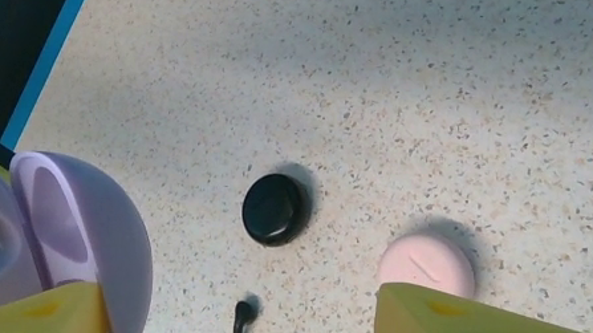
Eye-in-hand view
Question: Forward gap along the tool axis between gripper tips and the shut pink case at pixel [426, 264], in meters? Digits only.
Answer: 0.135

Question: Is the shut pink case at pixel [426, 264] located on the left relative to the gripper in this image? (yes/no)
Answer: No.

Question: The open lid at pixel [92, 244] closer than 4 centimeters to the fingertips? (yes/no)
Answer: Yes.

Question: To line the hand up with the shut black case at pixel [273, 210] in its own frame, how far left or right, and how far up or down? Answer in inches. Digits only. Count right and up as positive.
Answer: 1.0, -5.3

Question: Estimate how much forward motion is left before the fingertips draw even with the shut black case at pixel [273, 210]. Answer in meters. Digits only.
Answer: 0.210

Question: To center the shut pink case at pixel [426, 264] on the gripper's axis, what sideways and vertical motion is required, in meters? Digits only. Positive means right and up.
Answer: 0.097, -0.113

